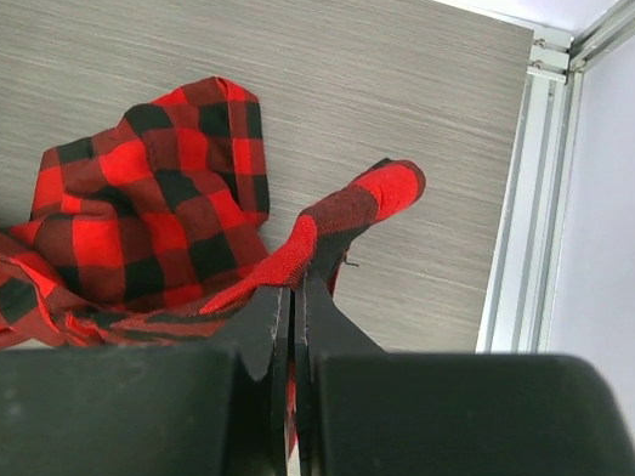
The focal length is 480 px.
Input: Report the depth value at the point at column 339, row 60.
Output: 534 mm.
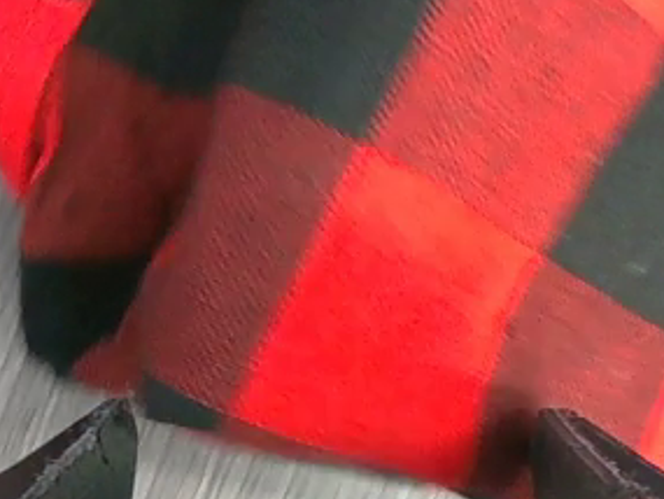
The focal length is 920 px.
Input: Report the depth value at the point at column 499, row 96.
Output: 139 mm.
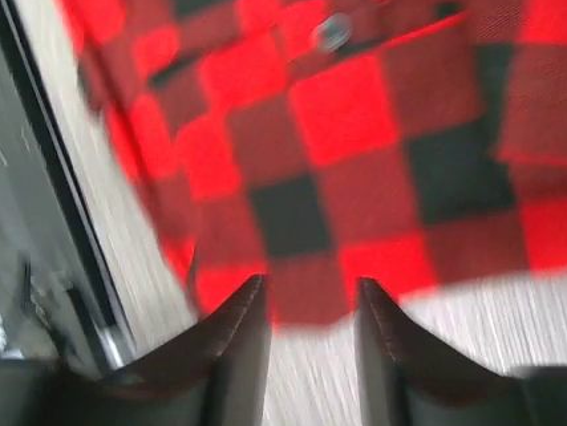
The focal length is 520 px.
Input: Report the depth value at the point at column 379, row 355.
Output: 90 mm.
